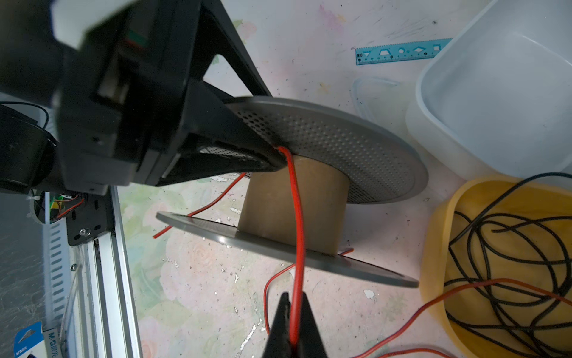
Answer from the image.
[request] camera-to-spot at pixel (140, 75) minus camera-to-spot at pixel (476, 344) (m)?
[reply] Something like -0.133 m.
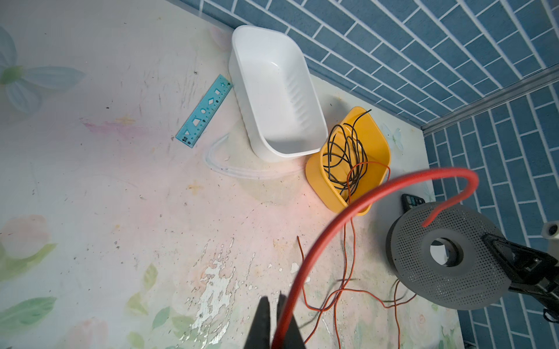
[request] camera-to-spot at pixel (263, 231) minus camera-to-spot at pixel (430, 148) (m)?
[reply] Something like -0.444 m.
